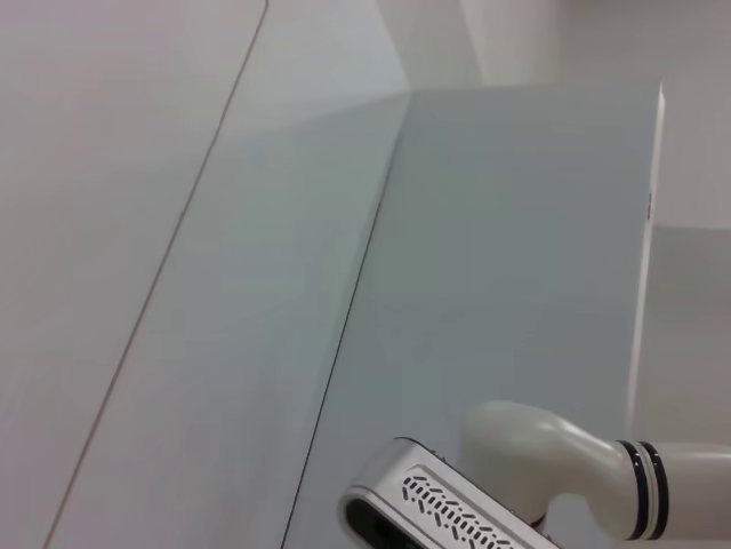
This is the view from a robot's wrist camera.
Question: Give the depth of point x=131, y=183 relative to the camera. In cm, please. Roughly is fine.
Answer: about 61 centimeters

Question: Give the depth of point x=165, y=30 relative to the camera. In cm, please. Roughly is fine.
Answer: about 63 centimeters

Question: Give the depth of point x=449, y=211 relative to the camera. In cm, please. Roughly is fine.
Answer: about 100 centimeters

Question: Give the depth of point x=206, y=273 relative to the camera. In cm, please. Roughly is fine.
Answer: about 70 centimeters

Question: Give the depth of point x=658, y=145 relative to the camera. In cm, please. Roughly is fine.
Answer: about 96 centimeters

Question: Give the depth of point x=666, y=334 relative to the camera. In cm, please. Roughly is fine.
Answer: about 173 centimeters

